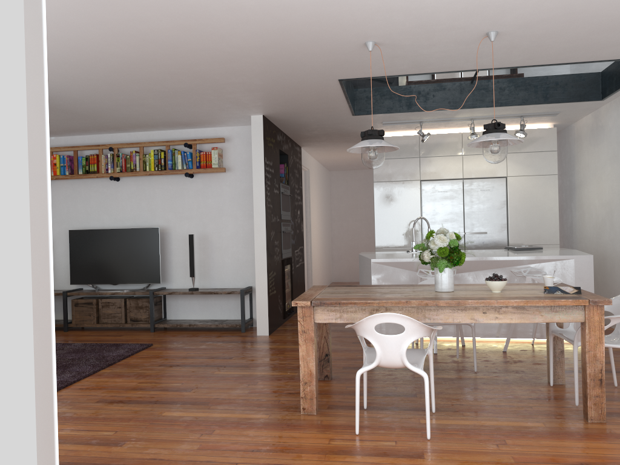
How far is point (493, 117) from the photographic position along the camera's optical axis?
6.50 meters

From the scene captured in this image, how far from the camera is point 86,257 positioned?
6830 millimetres

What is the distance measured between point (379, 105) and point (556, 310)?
360 centimetres

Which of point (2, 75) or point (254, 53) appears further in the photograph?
point (254, 53)

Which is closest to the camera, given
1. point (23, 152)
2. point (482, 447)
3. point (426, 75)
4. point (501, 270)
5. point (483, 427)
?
point (23, 152)

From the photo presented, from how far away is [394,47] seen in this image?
3.93 metres

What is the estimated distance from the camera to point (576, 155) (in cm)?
706

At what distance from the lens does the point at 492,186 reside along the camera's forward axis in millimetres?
7163

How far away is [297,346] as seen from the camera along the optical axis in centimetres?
551

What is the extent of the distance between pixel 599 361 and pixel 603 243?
3.52 meters

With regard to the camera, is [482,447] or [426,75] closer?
[482,447]

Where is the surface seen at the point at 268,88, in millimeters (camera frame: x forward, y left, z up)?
(4978, 385, 1333)

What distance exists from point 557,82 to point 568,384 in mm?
3443

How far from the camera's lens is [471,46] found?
13.0ft

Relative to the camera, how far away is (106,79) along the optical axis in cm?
455

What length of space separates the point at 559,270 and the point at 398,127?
9.32ft

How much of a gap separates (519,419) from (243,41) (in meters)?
3.05

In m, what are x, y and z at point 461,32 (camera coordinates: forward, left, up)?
(3.67, -1.04, 1.37)

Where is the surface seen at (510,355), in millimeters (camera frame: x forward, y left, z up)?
(4860, -1811, -1115)

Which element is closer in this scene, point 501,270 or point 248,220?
point 501,270

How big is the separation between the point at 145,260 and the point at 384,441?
454cm

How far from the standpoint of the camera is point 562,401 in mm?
3566

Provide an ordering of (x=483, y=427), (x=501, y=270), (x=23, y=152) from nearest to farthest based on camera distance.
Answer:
1. (x=23, y=152)
2. (x=483, y=427)
3. (x=501, y=270)
